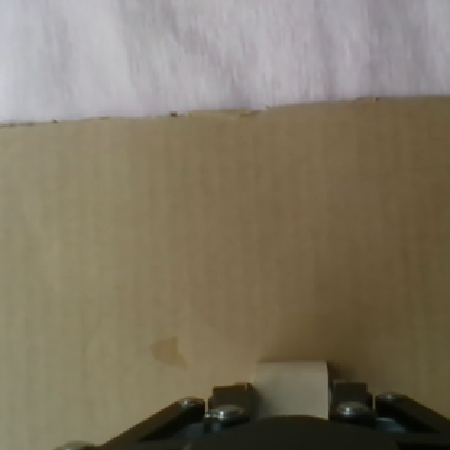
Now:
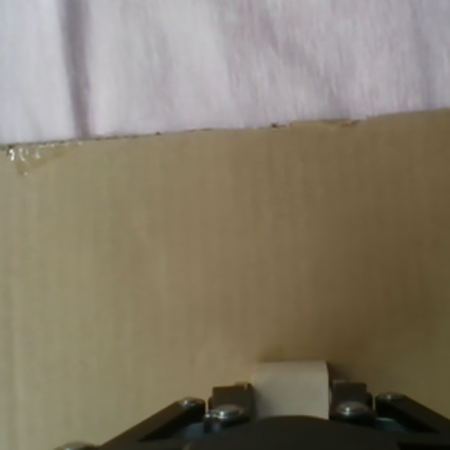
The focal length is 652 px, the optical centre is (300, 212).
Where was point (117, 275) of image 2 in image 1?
[11, 264]
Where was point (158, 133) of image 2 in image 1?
[56, 121]
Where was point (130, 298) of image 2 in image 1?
[24, 287]
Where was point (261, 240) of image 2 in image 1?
[157, 230]
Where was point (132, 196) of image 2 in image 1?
[27, 184]
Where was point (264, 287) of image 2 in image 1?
[159, 276]
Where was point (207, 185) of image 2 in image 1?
[104, 174]
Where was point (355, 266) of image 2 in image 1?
[251, 256]
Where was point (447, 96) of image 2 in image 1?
[348, 87]
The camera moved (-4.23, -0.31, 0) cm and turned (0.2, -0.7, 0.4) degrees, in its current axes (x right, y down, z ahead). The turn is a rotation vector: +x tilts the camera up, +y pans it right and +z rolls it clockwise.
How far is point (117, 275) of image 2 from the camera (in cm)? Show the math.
Same point in image 1: (11, 264)
Lens distortion: small
Without the rotation = (11, 264) rotated by (-0.2, 0.7, -0.4) degrees = (21, 268)
Parallax in x = 21 − 117 = -96 px
Pixels from centre = 21 − 300 = -279 px
Depth = (focal length × move right − pixels from centre × move ahead) / parallax = (652 × (-4.23) − (-279) × 0) / (-96) = (-2757.96 − 0) / (-96) = -2757.96 / (-96) = 28.7 cm
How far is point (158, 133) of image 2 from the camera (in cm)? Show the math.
Same point in image 1: (56, 121)
Lens distortion: small
Without the rotation = (56, 121) rotated by (-0.2, 0.7, -0.4) degrees = (65, 125)
Parallax in x = 65 − 158 = -93 px
Pixels from centre = 65 − 300 = -235 px
Depth = (focal length × move right − pixels from centre × move ahead) / parallax = (652 × (-4.23) − (-235) × 0) / (-93) = (-2757.96 − 0) / (-93) = -2757.96 / (-93) = 29.7 cm
